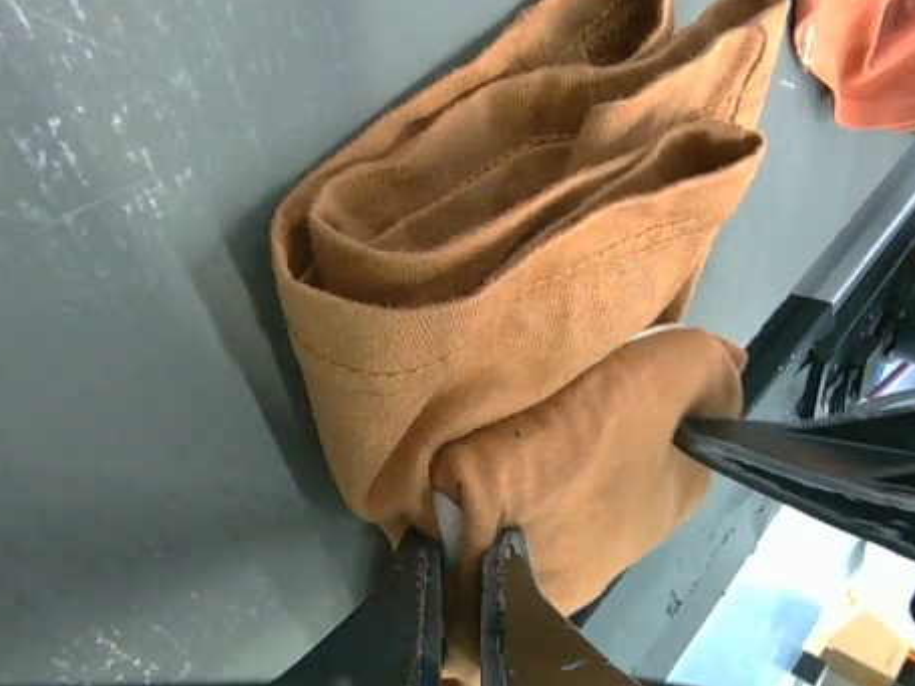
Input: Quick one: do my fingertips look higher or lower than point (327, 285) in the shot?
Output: In the shot, the fingertips appear lower than point (327, 285).
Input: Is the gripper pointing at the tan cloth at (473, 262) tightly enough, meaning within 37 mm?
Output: No.
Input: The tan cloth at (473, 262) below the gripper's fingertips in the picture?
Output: No.
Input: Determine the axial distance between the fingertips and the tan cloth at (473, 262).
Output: In the pointing direction, the distance still to close between the jaws and the tan cloth at (473, 262) is 0.007 m.
